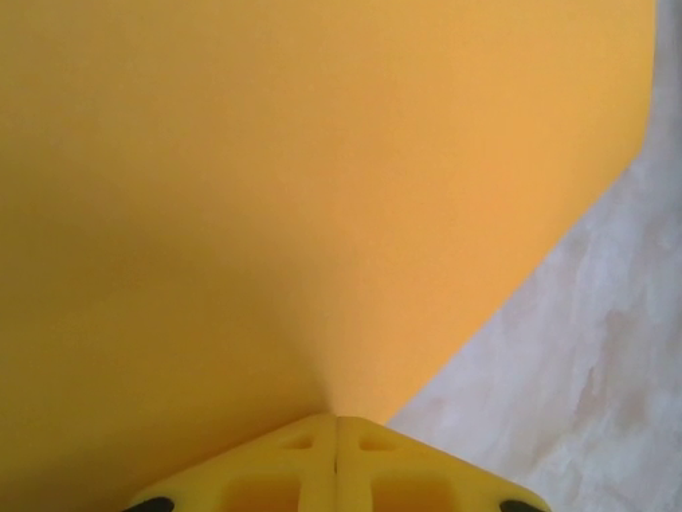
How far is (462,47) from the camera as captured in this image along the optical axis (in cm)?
10.1

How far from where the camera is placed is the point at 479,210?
114mm

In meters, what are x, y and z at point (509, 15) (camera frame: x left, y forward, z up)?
(-0.035, 0.107, 0.049)

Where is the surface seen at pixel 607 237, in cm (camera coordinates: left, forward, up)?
(-7.6, 15.1, 0.5)

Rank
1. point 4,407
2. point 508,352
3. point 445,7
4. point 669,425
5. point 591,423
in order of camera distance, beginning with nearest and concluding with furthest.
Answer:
point 4,407 → point 445,7 → point 508,352 → point 591,423 → point 669,425

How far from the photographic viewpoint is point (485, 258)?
0.381 feet

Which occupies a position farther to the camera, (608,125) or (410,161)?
(608,125)

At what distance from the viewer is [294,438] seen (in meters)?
0.081

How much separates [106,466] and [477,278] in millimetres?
79

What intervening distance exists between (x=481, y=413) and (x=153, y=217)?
0.303ft

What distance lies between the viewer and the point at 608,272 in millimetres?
156

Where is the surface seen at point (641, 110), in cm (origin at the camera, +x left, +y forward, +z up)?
(-8.6, 15.0, 4.1)

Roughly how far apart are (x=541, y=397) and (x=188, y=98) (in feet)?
0.397

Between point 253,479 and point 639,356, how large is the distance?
0.530 ft

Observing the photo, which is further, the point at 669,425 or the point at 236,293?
the point at 669,425

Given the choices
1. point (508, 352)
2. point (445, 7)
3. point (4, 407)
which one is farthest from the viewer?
point (508, 352)

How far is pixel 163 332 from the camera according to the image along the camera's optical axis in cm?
7.1

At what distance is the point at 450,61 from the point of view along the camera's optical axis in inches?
3.91

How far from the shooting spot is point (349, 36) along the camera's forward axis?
0.271 feet

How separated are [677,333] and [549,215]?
116mm

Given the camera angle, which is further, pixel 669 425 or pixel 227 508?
pixel 669 425

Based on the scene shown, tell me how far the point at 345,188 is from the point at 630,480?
18.5 centimetres

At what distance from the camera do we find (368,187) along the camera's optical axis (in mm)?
91
